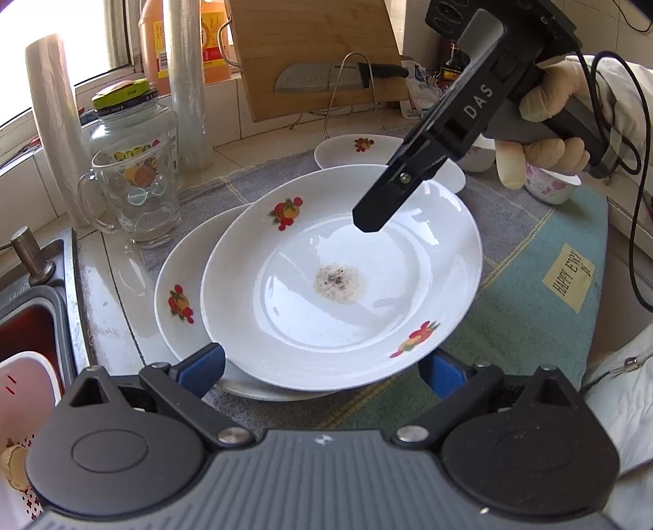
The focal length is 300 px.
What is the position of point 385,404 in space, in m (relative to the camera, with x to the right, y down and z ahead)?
(0.037, 0.078, 0.167)

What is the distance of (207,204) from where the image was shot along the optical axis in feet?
1.035

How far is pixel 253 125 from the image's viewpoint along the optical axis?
47.0 cm

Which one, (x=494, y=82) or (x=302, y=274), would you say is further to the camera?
(x=302, y=274)

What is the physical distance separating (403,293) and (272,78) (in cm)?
36.2

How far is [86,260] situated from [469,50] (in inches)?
15.86

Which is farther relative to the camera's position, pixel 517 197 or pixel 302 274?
pixel 517 197

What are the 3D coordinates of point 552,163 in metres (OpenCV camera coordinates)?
(0.150, -0.072, 0.148)

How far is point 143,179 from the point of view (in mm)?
216

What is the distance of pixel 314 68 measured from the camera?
0.388 metres

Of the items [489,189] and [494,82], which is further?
[489,189]

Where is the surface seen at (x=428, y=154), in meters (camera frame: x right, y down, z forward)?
(0.047, -0.053, 0.122)

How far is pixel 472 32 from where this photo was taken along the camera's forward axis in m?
0.137

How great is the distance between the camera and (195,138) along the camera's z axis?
35.8 cm

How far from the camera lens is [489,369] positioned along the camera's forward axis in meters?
0.088

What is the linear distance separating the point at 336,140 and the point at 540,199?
31.7 cm

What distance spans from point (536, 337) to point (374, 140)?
33.0 centimetres

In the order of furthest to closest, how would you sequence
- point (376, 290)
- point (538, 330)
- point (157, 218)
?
point (157, 218) > point (538, 330) > point (376, 290)

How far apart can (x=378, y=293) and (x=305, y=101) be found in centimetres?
35.5

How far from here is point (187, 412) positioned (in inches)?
2.62

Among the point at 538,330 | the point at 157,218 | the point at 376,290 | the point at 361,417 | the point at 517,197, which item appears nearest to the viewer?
the point at 361,417

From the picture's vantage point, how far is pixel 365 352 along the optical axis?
0.153 m

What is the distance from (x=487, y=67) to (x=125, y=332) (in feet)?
0.929
